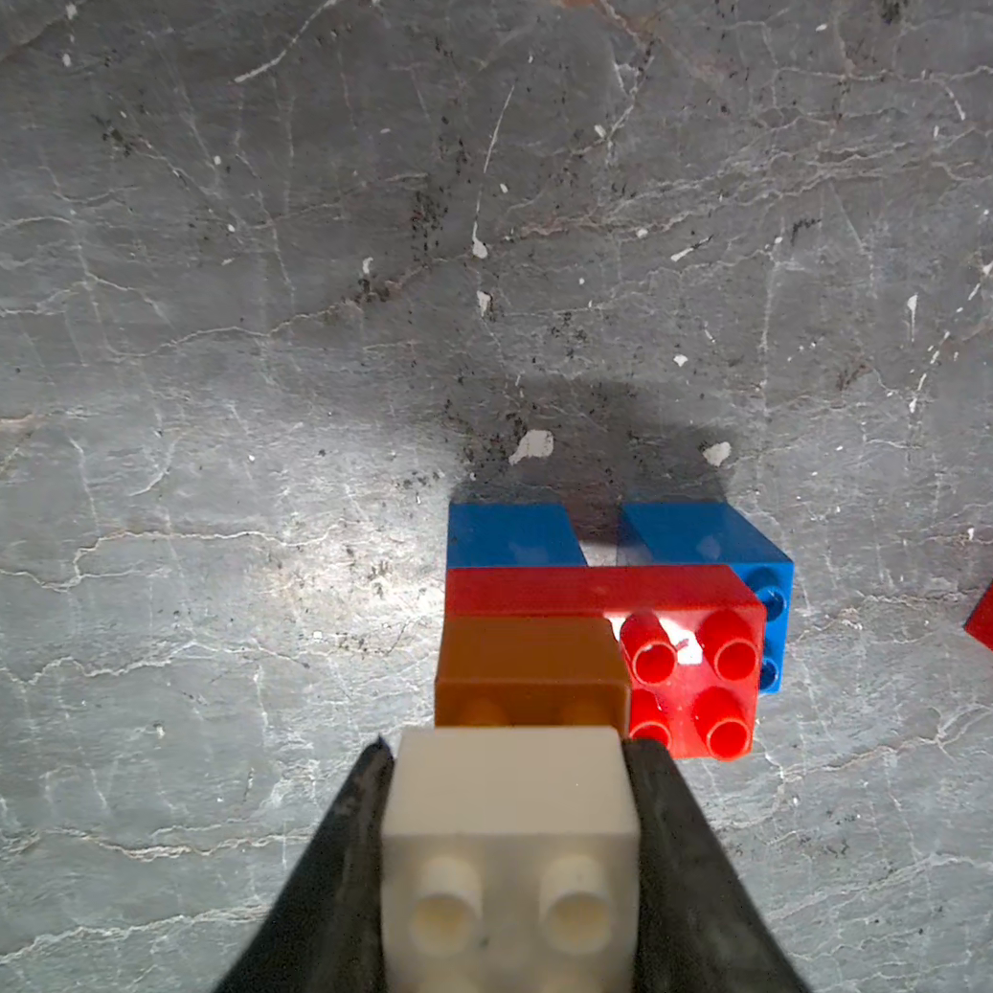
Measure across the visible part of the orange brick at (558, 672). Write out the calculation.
Real size ≈ 3.1 cm
Endpoints: (436, 667), (629, 676)
Size in pixels = √((629 − 436)² + (676 − 667)²) = 193 px
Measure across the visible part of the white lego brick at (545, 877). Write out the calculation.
Real size ≈ 3.0 cm
Endpoints: (383, 877), (637, 877)
Size in pixels = 637 − 383 = 254 px
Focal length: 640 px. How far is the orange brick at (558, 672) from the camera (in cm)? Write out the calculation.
Distance = focal length × real size / size in pixels = 640 × 3.1 / 193 = 10.3 cm
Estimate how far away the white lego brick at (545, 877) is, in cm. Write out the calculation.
Distance = focal length × real size / size in pixels = 640 × 3.0 / 254 = 7.6 cm
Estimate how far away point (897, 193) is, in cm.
16.9
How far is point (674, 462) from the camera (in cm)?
17.9
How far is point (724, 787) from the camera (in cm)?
20.3
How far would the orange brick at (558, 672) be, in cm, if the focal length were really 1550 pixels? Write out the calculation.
Distance = focal length × real size / size in pixels = 1550 × 3.1 / 193 = 24.9 cm
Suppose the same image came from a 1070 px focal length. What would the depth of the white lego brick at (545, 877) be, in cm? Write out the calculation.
Distance = focal length × real size / size in pixels = 1070 × 3.0 / 254 = 12.6 cm
